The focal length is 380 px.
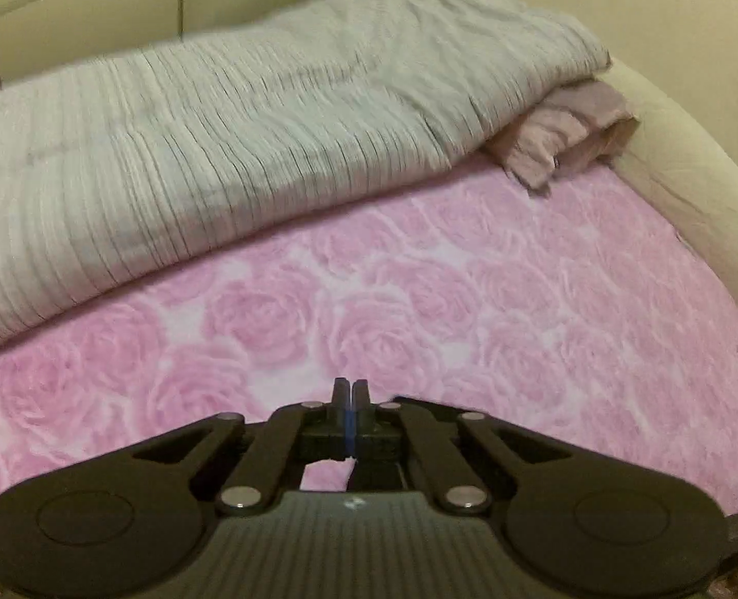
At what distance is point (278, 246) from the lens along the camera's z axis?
0.427 m

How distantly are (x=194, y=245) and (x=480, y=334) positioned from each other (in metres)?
0.319

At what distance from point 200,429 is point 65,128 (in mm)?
479

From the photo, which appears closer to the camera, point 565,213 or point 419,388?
point 419,388

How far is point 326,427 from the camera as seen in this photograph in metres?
0.098

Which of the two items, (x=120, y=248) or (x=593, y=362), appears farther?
(x=593, y=362)

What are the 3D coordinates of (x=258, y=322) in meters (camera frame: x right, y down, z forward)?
(-0.111, 0.023, 0.373)

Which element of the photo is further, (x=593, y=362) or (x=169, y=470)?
(x=593, y=362)

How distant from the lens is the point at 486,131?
523 mm

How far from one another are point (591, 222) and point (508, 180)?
0.571 feet

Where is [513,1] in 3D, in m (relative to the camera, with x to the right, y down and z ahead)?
(0.297, -0.611, 0.567)

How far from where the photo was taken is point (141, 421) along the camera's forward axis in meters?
0.287

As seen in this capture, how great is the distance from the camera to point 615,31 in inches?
26.83

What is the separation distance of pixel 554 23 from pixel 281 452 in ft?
2.687

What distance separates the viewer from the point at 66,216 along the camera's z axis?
285mm

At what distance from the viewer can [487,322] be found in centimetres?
41.7

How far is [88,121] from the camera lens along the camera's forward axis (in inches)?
13.51
